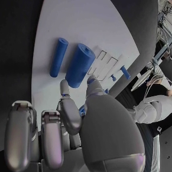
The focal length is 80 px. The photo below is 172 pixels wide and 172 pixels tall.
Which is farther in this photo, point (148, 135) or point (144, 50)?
point (148, 135)

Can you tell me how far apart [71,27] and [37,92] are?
114 mm

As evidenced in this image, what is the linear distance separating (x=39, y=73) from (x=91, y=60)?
3.33 inches

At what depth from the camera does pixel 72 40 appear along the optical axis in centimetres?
11.5

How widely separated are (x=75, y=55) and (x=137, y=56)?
1.140 feet

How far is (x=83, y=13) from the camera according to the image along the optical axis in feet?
0.310

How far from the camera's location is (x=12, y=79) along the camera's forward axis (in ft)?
0.299

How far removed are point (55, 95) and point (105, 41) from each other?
150 millimetres

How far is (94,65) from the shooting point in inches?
6.84

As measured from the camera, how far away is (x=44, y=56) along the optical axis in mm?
104

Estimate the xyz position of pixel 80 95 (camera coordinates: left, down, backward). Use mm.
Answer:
(18, 26, -268)

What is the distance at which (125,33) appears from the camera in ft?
0.563

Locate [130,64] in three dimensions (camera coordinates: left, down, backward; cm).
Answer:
(-20.8, -8.6, -34.3)

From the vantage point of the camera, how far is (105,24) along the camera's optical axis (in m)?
0.128

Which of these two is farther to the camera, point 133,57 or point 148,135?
point 148,135

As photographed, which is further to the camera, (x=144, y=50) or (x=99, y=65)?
(x=144, y=50)

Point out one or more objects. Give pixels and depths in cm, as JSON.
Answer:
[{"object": "thick cylinder", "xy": [80, 64], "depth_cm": 11.9}]

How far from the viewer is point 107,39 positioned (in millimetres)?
155
